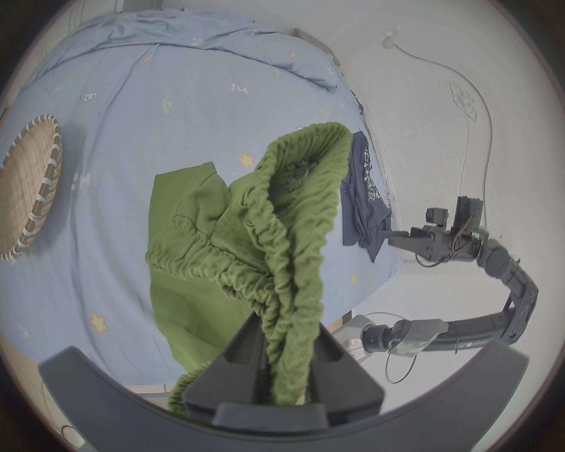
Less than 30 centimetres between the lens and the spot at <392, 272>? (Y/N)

N

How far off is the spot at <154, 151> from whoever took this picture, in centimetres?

Close to 21 centimetres.

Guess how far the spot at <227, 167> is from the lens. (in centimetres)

Somewhere near 28 centimetres.

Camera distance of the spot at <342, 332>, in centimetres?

38 centimetres, roughly.

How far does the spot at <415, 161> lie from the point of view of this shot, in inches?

Somewhere near 22 inches.

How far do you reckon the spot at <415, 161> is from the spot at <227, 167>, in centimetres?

About 82 centimetres.

